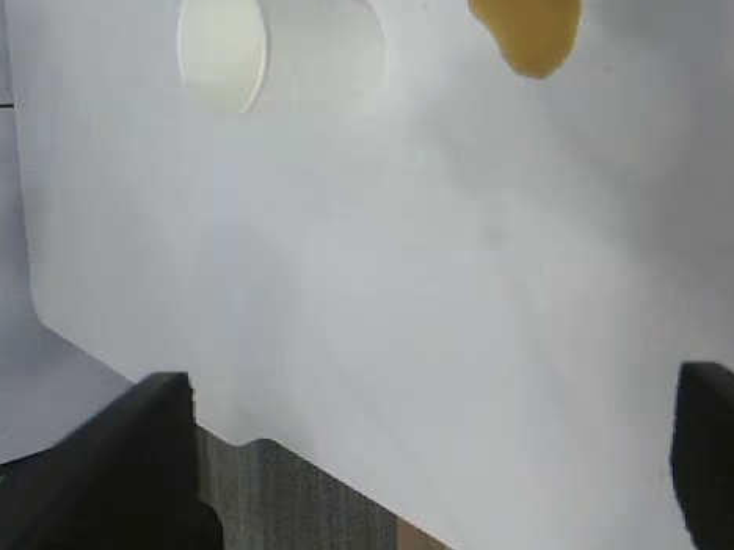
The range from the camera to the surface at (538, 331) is 35.1 cm.
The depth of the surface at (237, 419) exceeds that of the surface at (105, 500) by 45.2 cm.
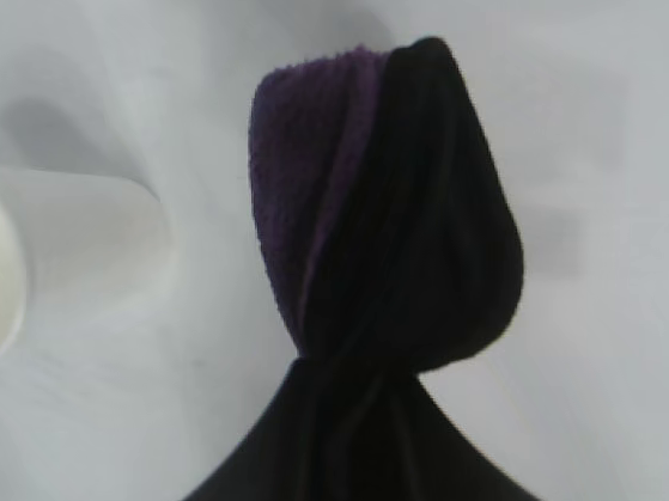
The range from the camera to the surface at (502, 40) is 20.4 cm.
